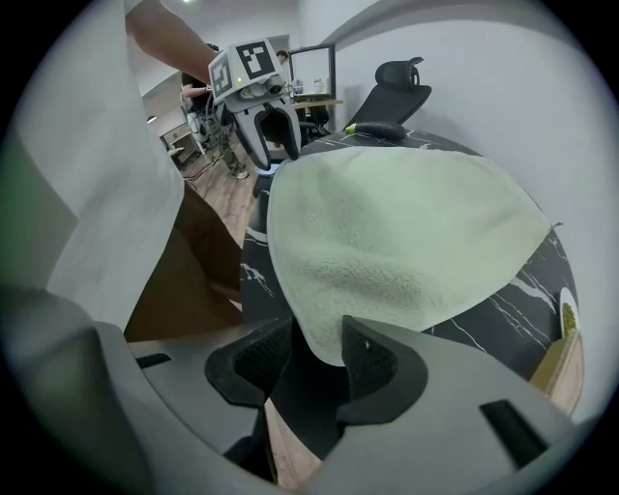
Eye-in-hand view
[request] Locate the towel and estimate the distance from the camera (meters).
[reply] x=397, y=233, 0.126 m
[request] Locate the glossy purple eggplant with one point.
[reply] There isn't a glossy purple eggplant in this view.
